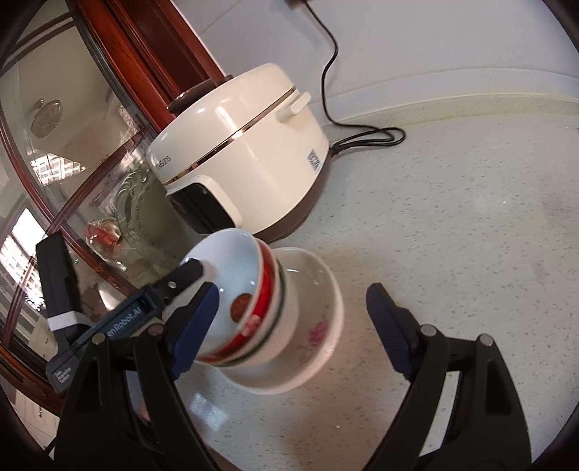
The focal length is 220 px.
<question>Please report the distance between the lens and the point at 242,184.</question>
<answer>roughly 0.22 m</answer>
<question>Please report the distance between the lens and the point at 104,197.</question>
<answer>roughly 0.35 m</answer>
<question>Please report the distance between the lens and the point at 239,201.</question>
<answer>roughly 0.23 m</answer>
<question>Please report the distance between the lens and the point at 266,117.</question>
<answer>roughly 0.21 m</answer>
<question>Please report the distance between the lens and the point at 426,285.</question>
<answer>roughly 0.16 m</answer>
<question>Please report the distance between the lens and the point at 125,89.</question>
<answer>roughly 0.30 m</answer>
